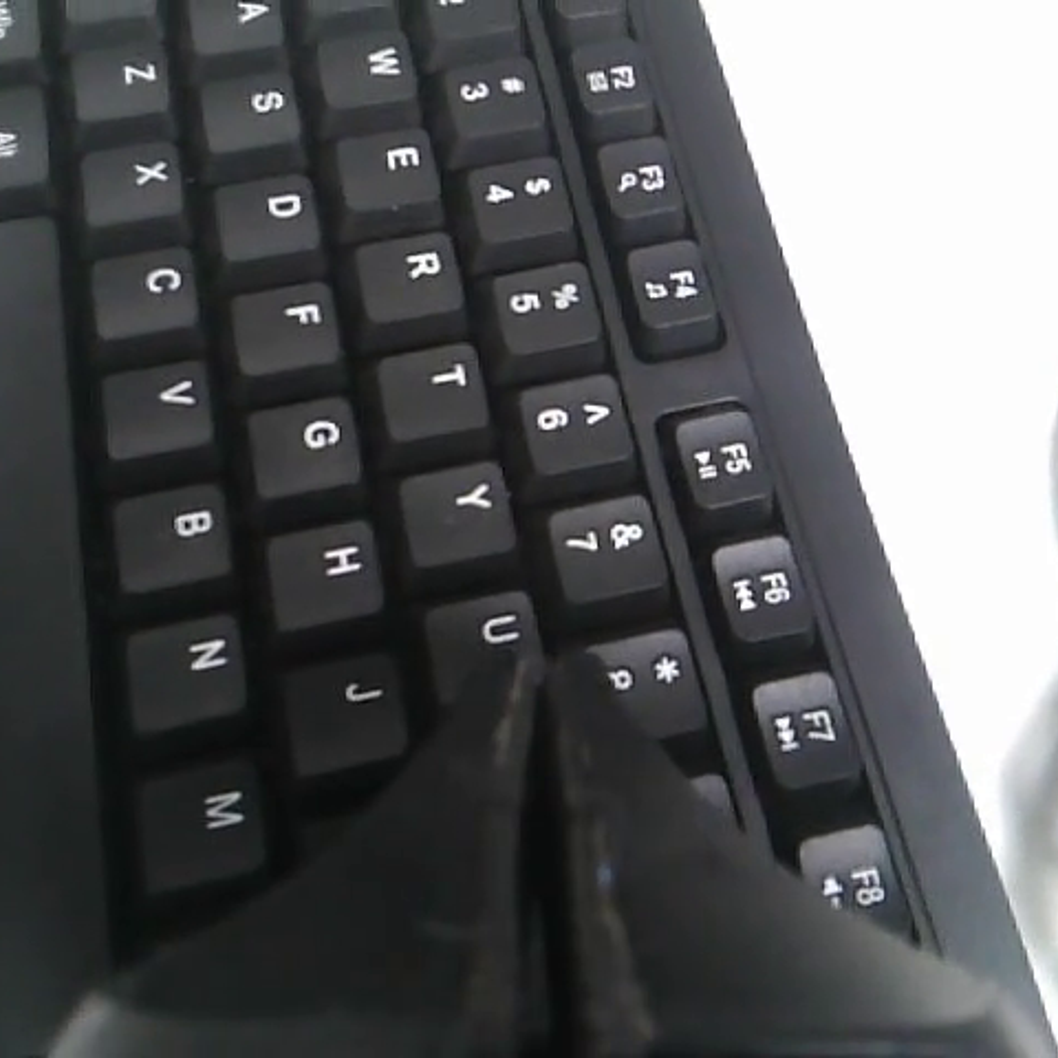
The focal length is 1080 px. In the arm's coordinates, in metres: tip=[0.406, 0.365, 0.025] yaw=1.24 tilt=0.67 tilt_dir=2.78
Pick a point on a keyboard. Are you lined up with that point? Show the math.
Keyboard: pixel (303, 358)
Where the gripper would land if it went straight down: (530, 795)
Offset right in the image ≈ -0.033 m
Offset up in the image ≈ 0.059 m
Image right, in the arm's axes = (cos(yaw), sin(yaw)) = (cos(1.24), sin(1.24)) = (0.325, 0.946)
Image up, in the arm's axes = (-sin(yaw), cos(yaw)) = (-0.946, 0.325)
Move = offset right · image right + offset up · image up = -0.033 · (0.325, 0.946) + 0.059 · (-0.946, 0.325) = (-0.067, -0.012) m
New position = tip + move = (0.406, 0.365) + (-0.067, -0.012) = (0.339, 0.353) m
Length of the move = √((-0.067)² + (-0.012)²) = 0.068 m
Lined up (within 0.02 m)? 0.068 ≥ 0.02, so no
